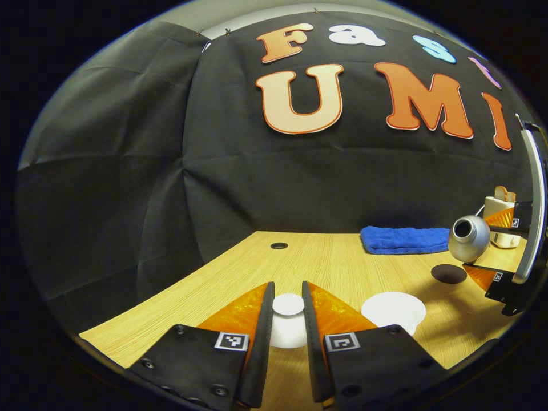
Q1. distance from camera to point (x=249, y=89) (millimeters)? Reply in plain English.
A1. The camera sees point (x=249, y=89) at a depth of 562 mm.

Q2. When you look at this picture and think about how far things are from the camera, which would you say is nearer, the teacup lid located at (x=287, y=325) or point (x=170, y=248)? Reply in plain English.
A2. Of the teacup lid located at (x=287, y=325) and point (x=170, y=248), the lower depth value goes to the teacup lid located at (x=287, y=325).

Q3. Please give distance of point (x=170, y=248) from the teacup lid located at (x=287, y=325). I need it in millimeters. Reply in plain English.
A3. The Euclidean distance from point (x=170, y=248) to the teacup lid located at (x=287, y=325) measures 619 mm.

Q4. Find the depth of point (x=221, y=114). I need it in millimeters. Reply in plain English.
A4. Point (x=221, y=114) appears at a camera distance of 604 mm.

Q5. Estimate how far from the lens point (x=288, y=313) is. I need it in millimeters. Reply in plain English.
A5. From the viewpoint of this photo, point (x=288, y=313) is 100 mm away.

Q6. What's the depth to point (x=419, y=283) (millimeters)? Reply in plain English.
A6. The photo places point (x=419, y=283) at a depth of 249 mm.

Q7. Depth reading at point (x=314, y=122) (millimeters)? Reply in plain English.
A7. Point (x=314, y=122) is at a depth of 549 mm.

